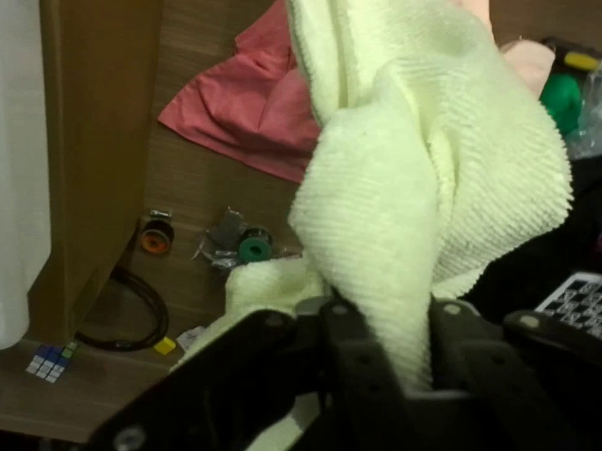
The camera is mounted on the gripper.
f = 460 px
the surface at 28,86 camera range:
27.1 cm
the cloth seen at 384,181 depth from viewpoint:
13.8 cm
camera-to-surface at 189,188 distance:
69.3 cm
